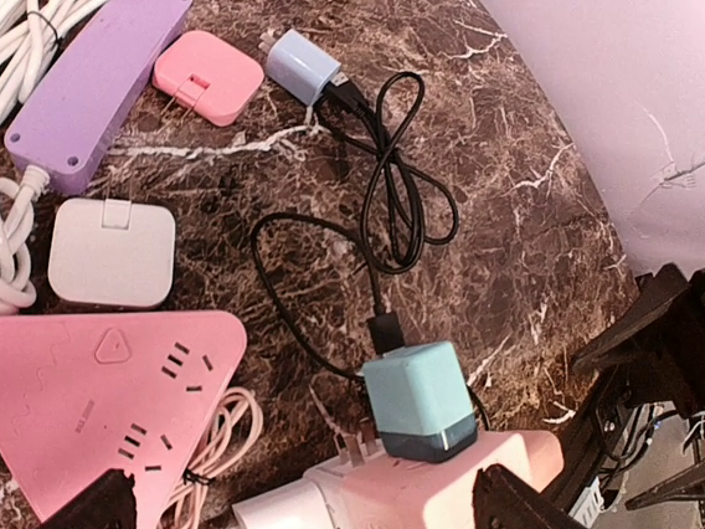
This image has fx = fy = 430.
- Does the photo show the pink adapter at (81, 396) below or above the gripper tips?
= above
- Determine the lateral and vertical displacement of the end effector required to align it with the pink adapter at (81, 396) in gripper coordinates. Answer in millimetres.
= left: 95, down: 25
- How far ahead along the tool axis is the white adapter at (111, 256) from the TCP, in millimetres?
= 121
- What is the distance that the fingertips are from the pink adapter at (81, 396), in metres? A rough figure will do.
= 0.12
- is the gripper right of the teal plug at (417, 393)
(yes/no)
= no
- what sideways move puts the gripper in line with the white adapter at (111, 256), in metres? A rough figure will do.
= left: 0.10
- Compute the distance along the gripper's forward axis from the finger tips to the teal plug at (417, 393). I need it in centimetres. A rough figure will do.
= 6
